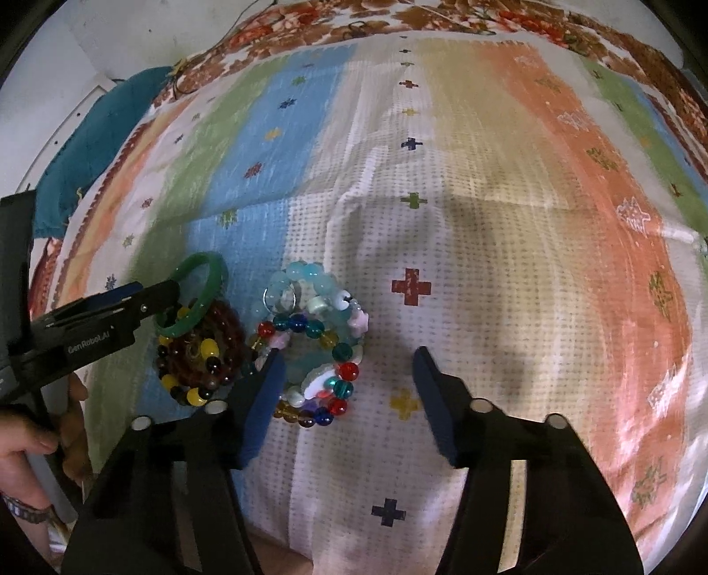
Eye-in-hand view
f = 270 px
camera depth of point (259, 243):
18 centimeters
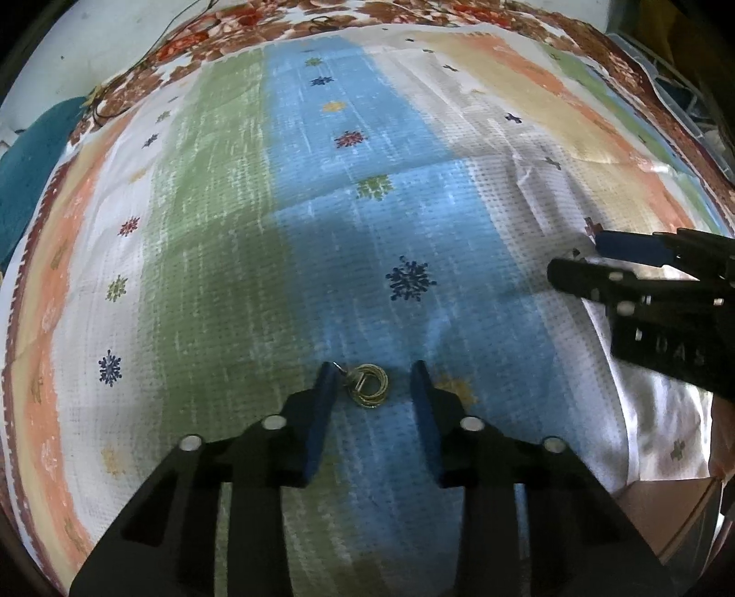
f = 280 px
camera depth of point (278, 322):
13 centimeters
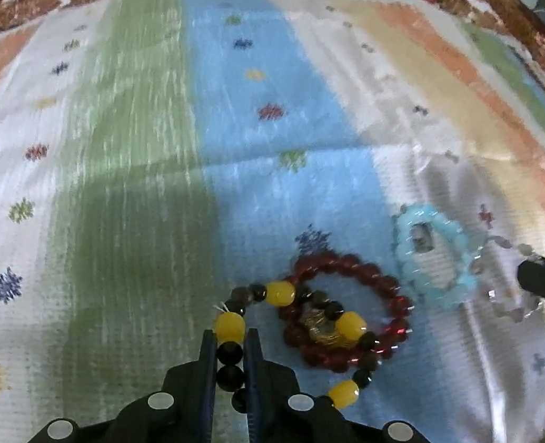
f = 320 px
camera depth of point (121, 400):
12 centimeters
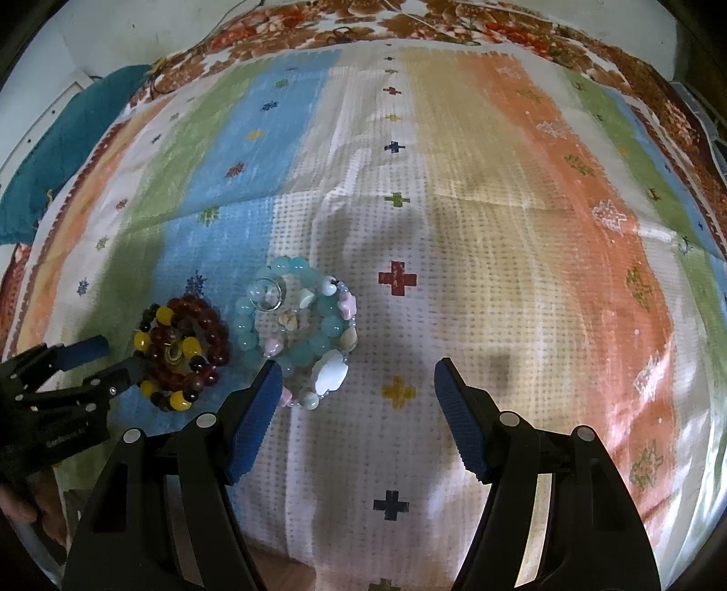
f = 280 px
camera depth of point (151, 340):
15 centimeters
